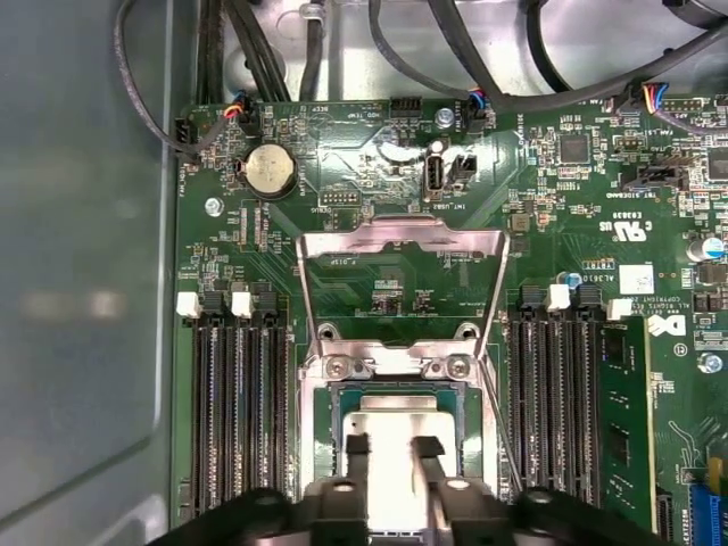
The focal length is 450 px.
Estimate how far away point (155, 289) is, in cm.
17.3
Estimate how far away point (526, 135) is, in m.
0.181
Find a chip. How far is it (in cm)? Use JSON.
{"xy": [572, 145], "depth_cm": 18.0}
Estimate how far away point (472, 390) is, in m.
0.173
